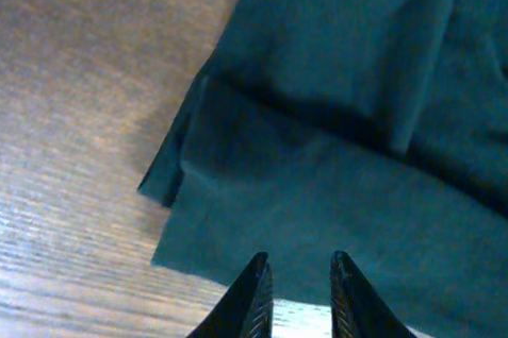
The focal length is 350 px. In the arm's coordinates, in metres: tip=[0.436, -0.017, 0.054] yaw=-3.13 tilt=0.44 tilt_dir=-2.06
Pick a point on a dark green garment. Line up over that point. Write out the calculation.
Dark green garment: at (406, 131)
Going straight down, the gripper lands at: (276, 221)
Offset right in the picture ≈ 0.058 m
Offset up in the picture ≈ 0.036 m
Picture right, in the arm's axes = (cos(yaw), sin(yaw)) = (cos(-3.13), sin(-3.13)) = (-1.000, -0.012)
Picture up, in the arm's axes = (-sin(yaw), cos(yaw)) = (0.012, -1.000)
Move = offset right × picture right + offset up × picture up = 0.058 × (-1.000, -0.012) + 0.036 × (0.012, -1.000) = (-0.058, -0.037) m
New position = tip + move = (0.436, -0.017) + (-0.058, -0.037) = (0.378, -0.054) m
Length of the move = √((-0.058)² + (-0.037)²) = 0.069 m
Lined up before moving (within 0.02 m)? 0.069 ≥ 0.02, so no
